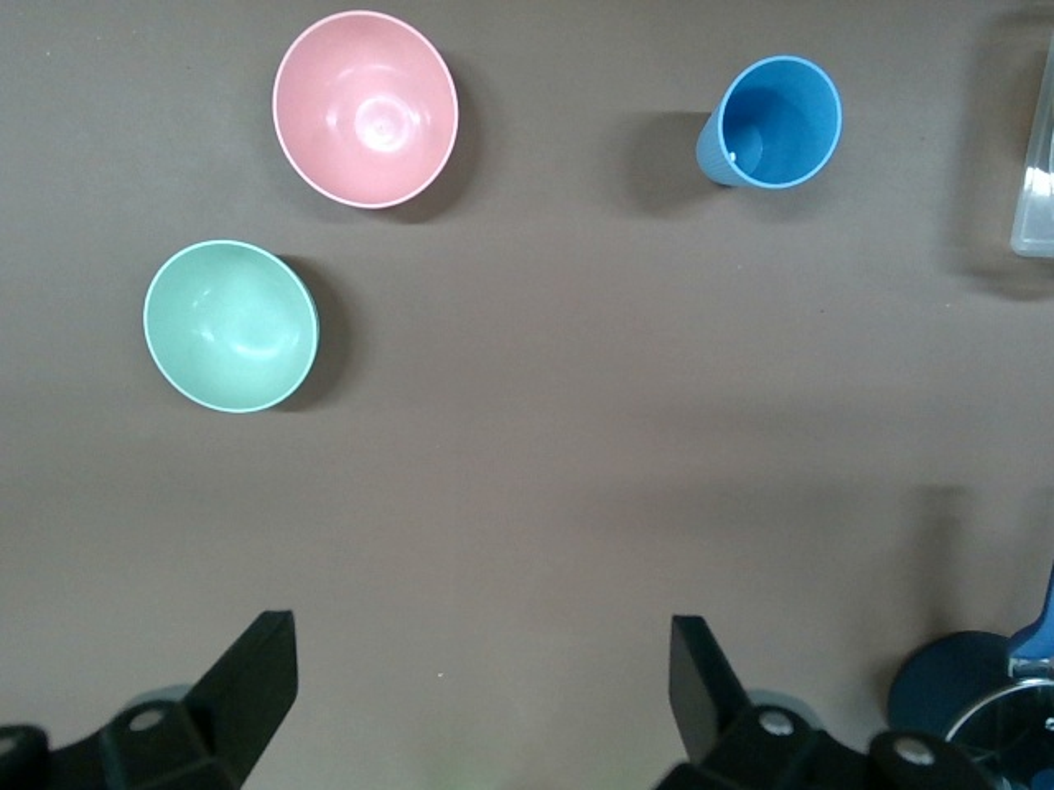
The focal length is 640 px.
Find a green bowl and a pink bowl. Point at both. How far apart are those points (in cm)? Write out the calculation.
Green bowl: at (228, 313), depth ≈ 53.4 cm
Pink bowl: at (364, 107), depth ≈ 50.3 cm
Difference across the image ≈ 20.1 cm
Depth difference = 53.4 − 50.3 = 3.1 cm
Straight-line distance = √(difference across the image² + depth difference²) = √(20.1² + 3.1²) = 20.3 cm
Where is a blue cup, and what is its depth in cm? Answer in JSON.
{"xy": [769, 135], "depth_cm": 50.6}
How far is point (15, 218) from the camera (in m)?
0.525
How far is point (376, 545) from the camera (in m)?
0.594
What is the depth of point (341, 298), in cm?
54.5
